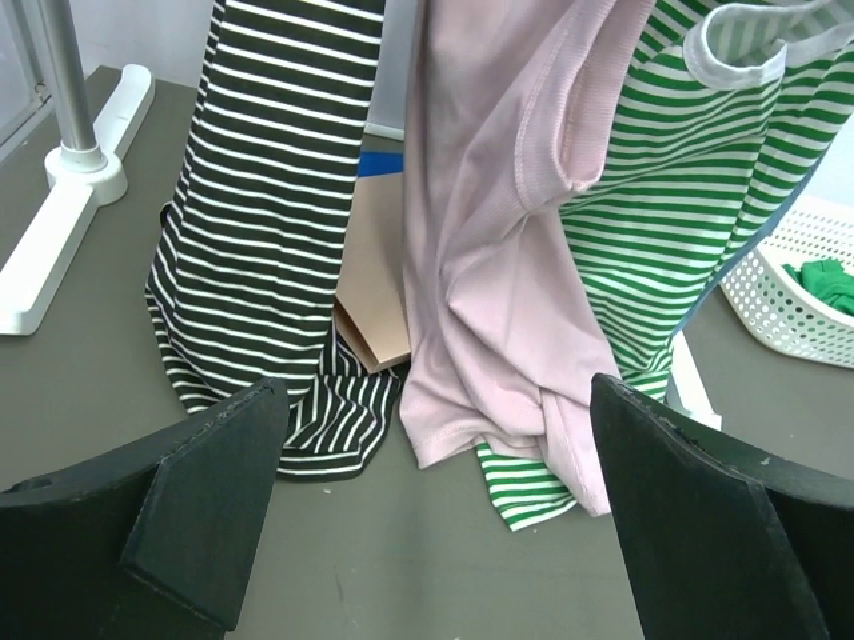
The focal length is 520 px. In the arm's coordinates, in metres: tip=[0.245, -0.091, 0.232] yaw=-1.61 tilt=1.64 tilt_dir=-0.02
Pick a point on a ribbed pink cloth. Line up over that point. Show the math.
Ribbed pink cloth: at (526, 326)
Where the gripper would land: (334, 603)
Offset right in the image ≈ 0.097 m
Offset up in the image ≈ 0.160 m
Image right, in the arm's axes = (cos(yaw), sin(yaw)) = (cos(-1.61), sin(-1.61)) = (-0.039, -0.999)
Image up, in the arm's axes = (-sin(yaw), cos(yaw)) = (0.999, -0.039)
Move = offset right × image right + offset up × image up = 0.097 × (-0.039, -0.999) + 0.160 × (0.999, -0.039) = (0.156, -0.103) m
Target = tip + move = (0.245, -0.091) + (0.156, -0.103) = (0.401, -0.194) m
Distance to move = √(0.156² + (-0.103)²) = 0.187 m
Lined up already (within 0.02 m)? 0.187 ≥ 0.02, so no
